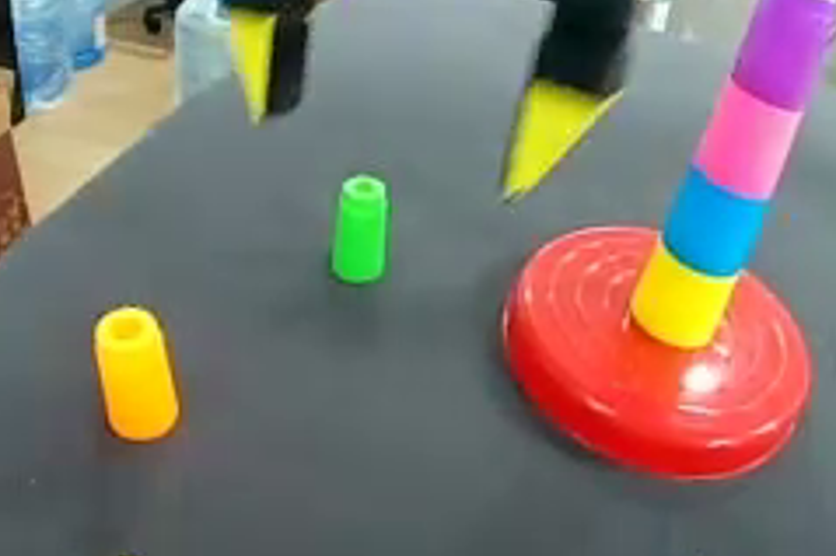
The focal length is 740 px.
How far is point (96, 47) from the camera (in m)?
2.323
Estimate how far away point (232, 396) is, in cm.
33.8
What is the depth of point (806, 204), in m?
0.575
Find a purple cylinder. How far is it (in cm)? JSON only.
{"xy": [795, 15], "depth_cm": 25.9}
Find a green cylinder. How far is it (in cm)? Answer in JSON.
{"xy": [362, 211], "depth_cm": 38.8}
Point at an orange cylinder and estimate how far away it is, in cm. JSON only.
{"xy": [127, 340], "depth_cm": 29.5}
